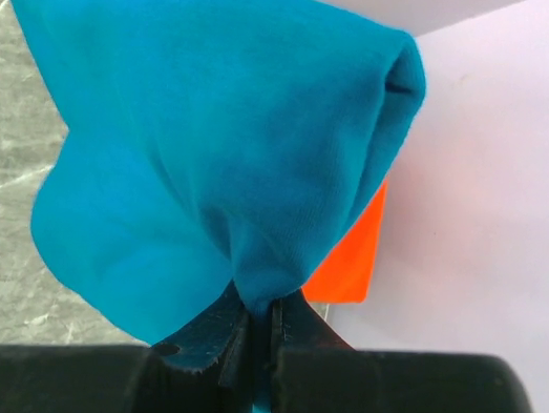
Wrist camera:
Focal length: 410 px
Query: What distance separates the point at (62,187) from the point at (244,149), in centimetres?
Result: Roughly 16.1 centimetres.
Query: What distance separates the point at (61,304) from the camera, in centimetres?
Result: Roughly 34.9 centimetres.
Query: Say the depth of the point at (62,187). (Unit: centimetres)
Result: Roughly 23.4 centimetres.
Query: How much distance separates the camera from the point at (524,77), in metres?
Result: Roughly 0.359 metres.
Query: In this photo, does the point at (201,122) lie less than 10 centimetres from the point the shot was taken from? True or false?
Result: False.
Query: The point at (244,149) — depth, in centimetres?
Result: Roughly 11.7 centimetres.
